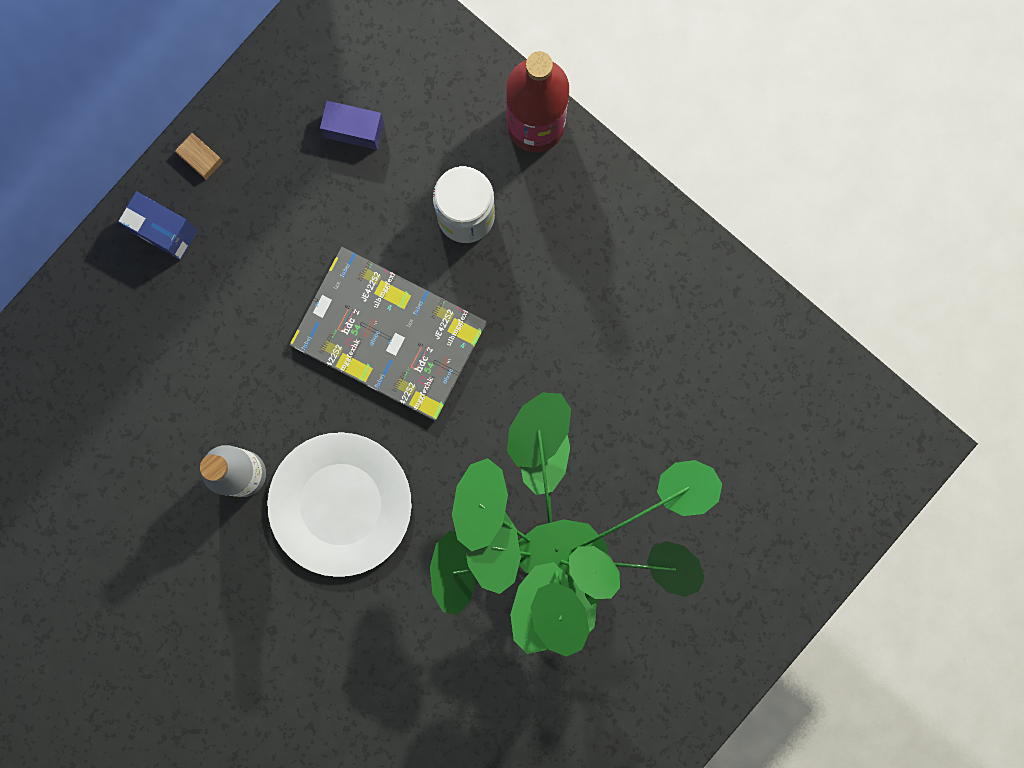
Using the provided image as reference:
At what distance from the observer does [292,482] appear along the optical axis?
229.9cm

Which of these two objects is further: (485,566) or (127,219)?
(127,219)

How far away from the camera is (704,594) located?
7.540 feet

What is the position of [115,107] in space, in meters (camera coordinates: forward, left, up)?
(2.432, 0.535, 0.373)

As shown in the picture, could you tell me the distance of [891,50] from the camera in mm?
3131

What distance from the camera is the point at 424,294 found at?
230.7 centimetres

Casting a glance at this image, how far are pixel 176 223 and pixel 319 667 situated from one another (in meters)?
0.589

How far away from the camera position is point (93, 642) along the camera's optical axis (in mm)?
2293

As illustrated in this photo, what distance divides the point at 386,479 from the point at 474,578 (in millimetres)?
236

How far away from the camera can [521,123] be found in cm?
220.2

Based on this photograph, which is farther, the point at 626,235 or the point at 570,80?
the point at 570,80

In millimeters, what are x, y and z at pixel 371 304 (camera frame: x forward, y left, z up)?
(2306, 180, 102)

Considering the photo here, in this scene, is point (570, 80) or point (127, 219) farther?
point (570, 80)

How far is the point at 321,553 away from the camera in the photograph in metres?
2.292

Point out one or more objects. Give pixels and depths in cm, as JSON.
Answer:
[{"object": "box", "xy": [158, 225], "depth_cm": 224.9}, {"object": "book", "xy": [388, 333], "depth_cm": 230.3}]

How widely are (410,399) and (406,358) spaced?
0.173 ft

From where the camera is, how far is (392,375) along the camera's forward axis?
229.9 centimetres

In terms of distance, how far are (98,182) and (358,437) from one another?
61.4 cm
